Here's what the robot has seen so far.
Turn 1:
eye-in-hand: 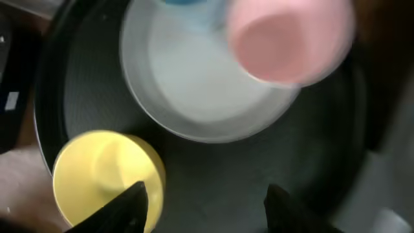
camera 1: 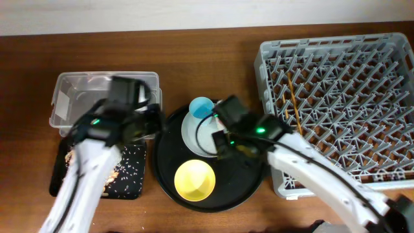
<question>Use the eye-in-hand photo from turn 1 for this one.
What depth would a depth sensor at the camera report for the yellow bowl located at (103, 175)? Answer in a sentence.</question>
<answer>It's about 25.5cm away.</answer>
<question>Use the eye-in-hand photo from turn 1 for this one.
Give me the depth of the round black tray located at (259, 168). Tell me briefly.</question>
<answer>Depth: 23.6cm.</answer>
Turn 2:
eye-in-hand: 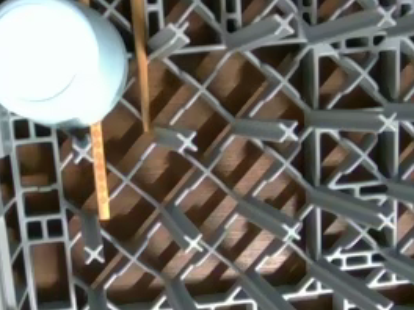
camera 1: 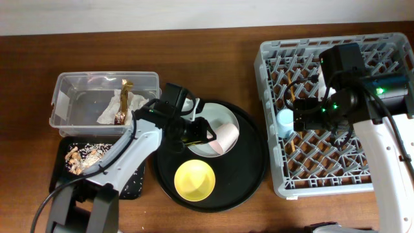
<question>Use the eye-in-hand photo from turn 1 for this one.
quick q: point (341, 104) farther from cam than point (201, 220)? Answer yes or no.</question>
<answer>no</answer>
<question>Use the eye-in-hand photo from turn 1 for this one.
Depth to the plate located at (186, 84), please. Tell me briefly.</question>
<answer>Roughly 23.6cm from the viewpoint.</answer>
